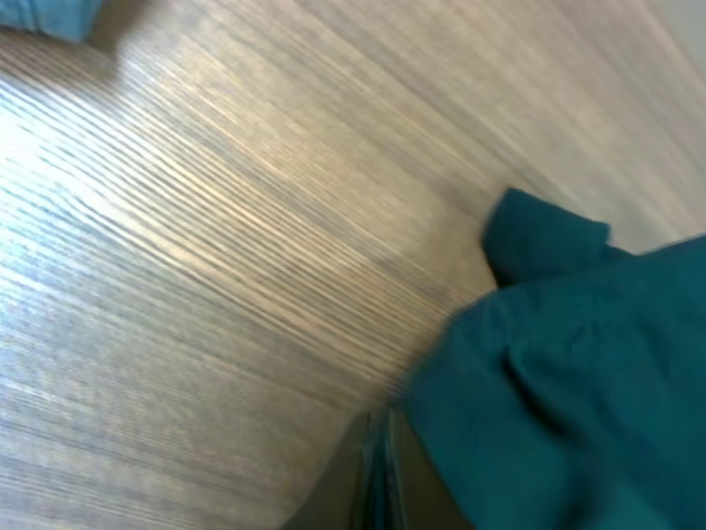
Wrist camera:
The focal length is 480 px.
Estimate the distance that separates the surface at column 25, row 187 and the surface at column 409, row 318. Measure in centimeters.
~15.9 cm.

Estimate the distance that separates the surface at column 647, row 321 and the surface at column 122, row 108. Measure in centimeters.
~31.1 cm.

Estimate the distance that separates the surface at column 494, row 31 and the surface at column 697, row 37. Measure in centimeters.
~22.9 cm.

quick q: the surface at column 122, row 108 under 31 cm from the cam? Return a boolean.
True

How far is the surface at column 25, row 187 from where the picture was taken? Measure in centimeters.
~16.5 cm.

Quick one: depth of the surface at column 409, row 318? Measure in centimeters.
~22.9 cm.

